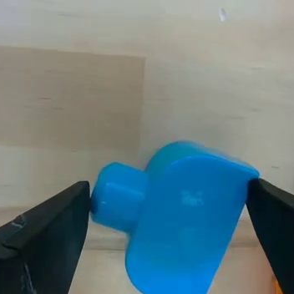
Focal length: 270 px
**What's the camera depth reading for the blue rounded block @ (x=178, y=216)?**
10.7 cm

